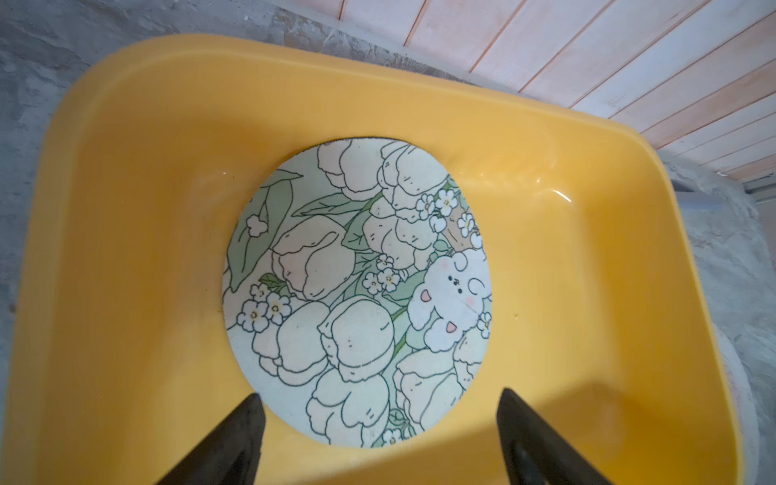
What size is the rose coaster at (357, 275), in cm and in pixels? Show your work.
True size ≈ 16.7 cm
Opposite edges: (225, 317), (488, 270)
Size in the image = √((488 - 225)² + (317 - 270)²) = 267 px
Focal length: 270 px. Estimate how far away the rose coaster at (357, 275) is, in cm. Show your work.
Depth = focal length × true size / size in the image = 270 × 16.7 / 267 = 16.9 cm
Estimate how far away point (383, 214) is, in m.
0.18
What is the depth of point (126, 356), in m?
0.12
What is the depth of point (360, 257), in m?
0.17
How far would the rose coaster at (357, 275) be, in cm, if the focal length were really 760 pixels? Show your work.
Depth = focal length × true size / size in the image = 760 × 16.7 / 267 = 47.5 cm
